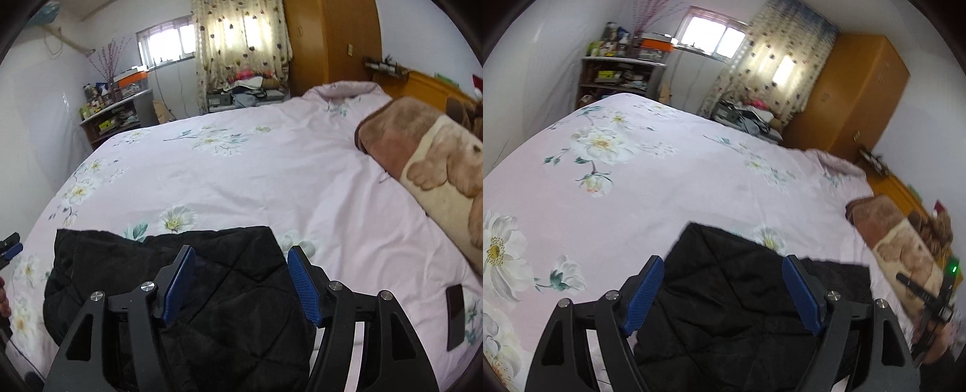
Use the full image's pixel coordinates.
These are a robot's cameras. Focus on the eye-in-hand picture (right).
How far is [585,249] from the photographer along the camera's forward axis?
23.2 cm

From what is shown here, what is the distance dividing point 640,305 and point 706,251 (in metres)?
0.151

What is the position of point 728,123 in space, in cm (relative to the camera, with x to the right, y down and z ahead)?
(6.4, -74.6, 152.6)

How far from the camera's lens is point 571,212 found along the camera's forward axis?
0.252 m

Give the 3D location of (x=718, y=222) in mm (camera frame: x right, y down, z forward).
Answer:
(-7, 35, 432)

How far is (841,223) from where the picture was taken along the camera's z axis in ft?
2.381

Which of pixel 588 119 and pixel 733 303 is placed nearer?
pixel 733 303

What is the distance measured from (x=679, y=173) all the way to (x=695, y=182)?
0.169 ft

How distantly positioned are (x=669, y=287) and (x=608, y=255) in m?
0.137

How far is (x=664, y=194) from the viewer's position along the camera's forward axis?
16.23 inches

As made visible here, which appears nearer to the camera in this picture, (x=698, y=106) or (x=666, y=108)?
(x=666, y=108)

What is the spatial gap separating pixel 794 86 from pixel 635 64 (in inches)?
61.74

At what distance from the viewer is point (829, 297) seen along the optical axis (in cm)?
6.6

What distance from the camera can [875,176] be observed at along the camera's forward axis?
115.4 cm

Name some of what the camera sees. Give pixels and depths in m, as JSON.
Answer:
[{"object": "pink floral bedspread", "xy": [664, 181], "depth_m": 0.441}, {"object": "black quilted garment", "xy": [730, 305], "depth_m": 0.197}, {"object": "shelf", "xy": [618, 76], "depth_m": 1.083}, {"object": "orange wardrobe", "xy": [854, 90], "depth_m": 0.990}]

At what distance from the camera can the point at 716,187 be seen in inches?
20.75

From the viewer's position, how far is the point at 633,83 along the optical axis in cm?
115.3

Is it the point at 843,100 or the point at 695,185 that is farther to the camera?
the point at 843,100
